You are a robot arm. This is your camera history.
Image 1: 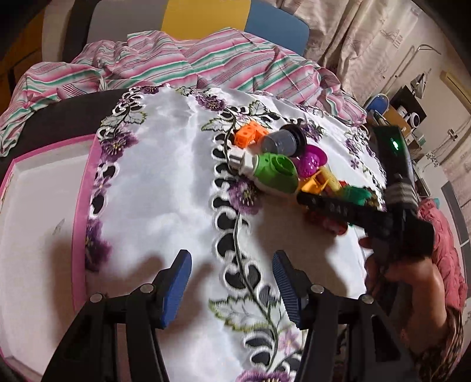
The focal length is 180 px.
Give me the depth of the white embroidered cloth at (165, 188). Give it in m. 0.192 meters
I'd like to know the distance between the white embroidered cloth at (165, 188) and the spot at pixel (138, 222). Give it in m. 0.049 meters
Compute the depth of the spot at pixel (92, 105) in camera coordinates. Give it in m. 0.232 meters
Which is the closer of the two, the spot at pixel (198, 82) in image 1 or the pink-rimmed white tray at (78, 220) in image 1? the pink-rimmed white tray at (78, 220) in image 1
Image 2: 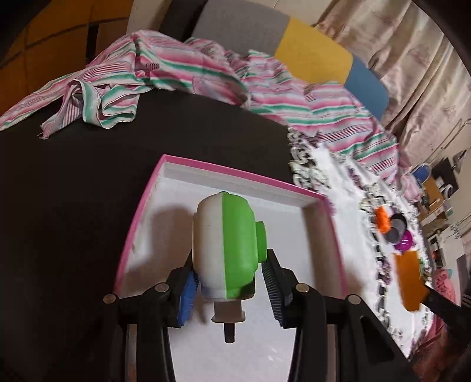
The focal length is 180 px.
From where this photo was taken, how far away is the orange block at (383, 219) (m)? 0.267 meters
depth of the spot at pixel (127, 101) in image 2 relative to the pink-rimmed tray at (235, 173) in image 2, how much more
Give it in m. 0.038 meters
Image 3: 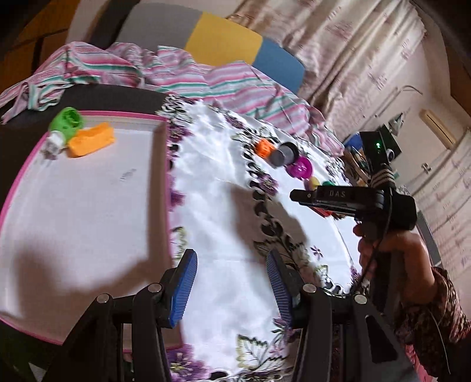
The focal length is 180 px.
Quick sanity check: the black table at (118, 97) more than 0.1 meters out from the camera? yes
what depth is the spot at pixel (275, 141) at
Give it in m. 0.481 meters
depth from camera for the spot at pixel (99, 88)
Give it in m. 0.283 meters
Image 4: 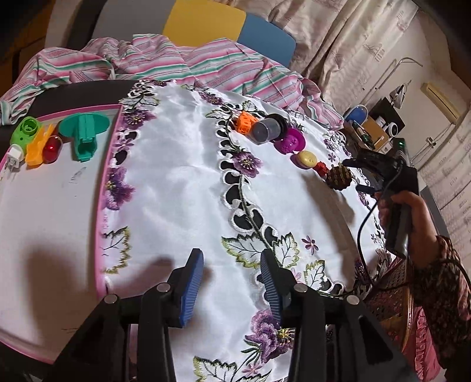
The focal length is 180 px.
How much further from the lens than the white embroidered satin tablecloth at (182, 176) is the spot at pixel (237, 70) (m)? 0.341 meters
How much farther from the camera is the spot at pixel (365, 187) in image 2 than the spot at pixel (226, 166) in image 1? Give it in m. 0.106 meters
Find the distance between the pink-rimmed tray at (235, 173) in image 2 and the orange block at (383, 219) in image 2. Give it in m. 0.318 meters
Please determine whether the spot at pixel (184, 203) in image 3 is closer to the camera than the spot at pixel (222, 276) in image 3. no
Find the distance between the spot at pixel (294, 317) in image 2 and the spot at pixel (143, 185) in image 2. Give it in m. 0.170 meters
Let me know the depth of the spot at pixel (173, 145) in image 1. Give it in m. 0.227 meters
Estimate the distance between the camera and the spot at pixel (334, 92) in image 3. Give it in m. 1.049 meters
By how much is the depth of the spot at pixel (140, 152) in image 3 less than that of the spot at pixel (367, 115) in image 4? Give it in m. 1.388 meters
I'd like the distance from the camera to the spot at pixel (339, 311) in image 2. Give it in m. 0.061 meters
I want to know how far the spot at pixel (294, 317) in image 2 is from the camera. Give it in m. 0.063 meters
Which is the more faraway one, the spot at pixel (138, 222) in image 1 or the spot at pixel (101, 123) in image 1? the spot at pixel (101, 123) in image 1
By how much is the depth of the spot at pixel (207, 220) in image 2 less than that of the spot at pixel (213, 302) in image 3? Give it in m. 0.061 meters
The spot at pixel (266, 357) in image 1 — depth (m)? 0.128 meters
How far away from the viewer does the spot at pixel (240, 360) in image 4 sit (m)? 0.118 meters
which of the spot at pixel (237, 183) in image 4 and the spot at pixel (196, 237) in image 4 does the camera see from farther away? the spot at pixel (237, 183) in image 4
